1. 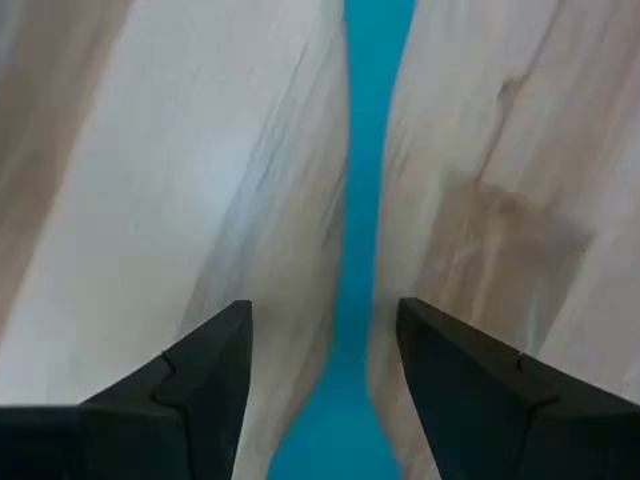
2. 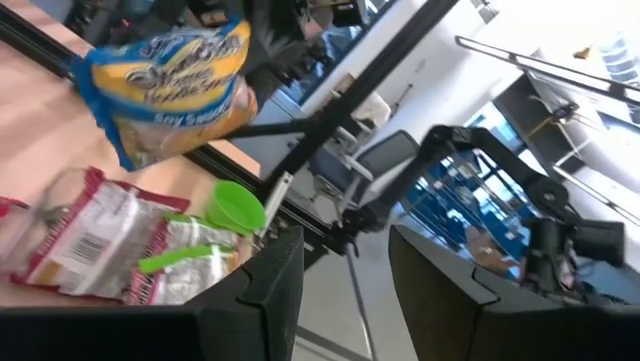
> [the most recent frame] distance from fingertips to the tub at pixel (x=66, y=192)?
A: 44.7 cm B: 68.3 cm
A: 44.7 cm
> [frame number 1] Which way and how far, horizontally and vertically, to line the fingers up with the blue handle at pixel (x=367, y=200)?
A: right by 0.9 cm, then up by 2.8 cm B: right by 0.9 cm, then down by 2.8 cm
A: right by 0.9 cm, then up by 2.8 cm
